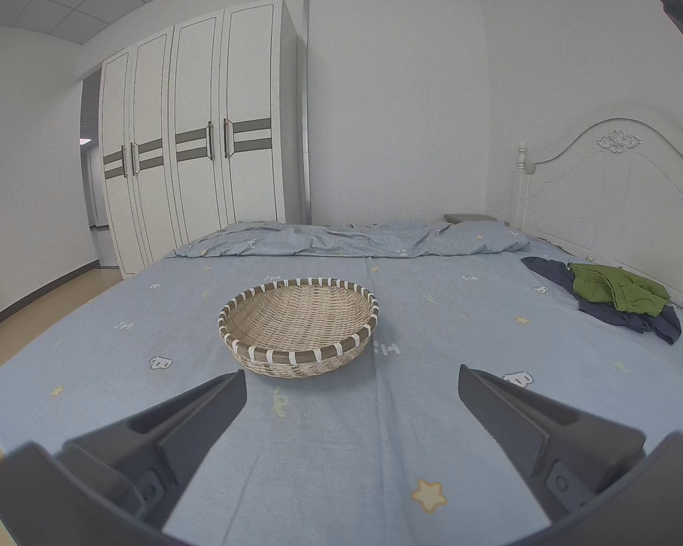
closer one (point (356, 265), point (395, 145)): point (356, 265)
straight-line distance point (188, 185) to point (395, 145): 1.54 m
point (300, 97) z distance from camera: 1.50 m
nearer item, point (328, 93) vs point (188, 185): point (188, 185)
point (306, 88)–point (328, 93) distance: 0.18 m
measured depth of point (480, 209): 1.82 m
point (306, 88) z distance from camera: 1.49 m
